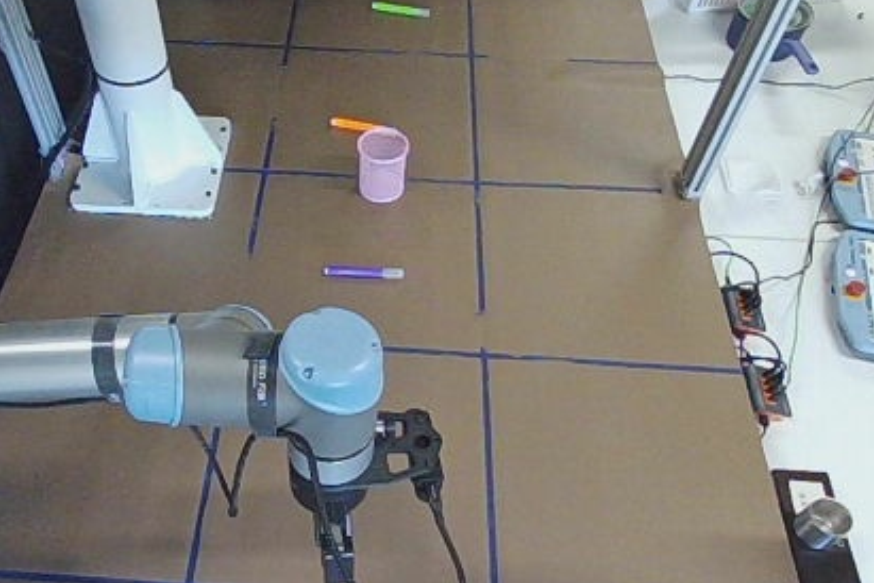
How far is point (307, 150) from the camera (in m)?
1.516
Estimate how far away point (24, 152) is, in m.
1.557
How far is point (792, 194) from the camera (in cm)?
160.2
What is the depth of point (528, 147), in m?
1.519
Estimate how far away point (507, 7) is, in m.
1.803
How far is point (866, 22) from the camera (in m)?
1.969
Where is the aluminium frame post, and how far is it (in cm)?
(692, 181), 141.1 cm
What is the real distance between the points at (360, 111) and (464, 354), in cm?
62.3
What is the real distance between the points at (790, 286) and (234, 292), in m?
1.021
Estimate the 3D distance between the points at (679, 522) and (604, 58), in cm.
108.0
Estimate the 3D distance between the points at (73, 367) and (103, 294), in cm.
62.7
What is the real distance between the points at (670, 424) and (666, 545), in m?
0.195
